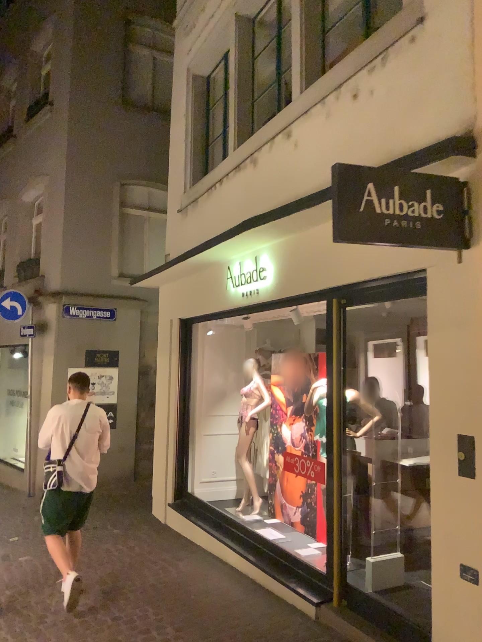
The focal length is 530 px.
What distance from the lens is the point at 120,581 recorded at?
14.2 ft

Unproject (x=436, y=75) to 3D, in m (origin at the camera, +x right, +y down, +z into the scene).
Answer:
(1.08, -1.31, 2.92)

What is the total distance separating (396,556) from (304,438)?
1.13 m

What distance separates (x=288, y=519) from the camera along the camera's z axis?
455 cm

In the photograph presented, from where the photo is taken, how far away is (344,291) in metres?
3.80

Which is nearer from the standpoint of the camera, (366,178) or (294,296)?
(366,178)

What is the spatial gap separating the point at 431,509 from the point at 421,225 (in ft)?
4.84

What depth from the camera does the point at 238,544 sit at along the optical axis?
489 cm

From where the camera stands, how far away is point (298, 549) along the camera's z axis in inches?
165

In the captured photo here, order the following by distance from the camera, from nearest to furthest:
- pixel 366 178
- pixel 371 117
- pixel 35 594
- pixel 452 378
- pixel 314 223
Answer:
pixel 366 178 < pixel 452 378 < pixel 371 117 < pixel 314 223 < pixel 35 594

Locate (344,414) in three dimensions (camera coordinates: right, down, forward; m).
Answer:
(0.77, 0.74, 3.97)

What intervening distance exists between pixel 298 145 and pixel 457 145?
1.72m

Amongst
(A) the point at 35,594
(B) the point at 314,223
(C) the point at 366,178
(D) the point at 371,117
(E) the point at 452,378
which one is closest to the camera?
(C) the point at 366,178

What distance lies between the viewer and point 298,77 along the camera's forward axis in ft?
14.4

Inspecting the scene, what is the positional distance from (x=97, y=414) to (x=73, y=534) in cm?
95

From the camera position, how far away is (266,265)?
15.2 ft

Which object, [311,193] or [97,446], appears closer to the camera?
[311,193]

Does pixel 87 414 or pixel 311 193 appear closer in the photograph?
pixel 311 193

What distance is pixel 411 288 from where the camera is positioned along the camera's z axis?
3346 mm

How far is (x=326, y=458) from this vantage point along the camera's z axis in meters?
3.91

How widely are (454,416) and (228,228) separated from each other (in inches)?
100

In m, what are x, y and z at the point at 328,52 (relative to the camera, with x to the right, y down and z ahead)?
(0.69, -2.03, 4.16)

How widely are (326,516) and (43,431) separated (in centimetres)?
228
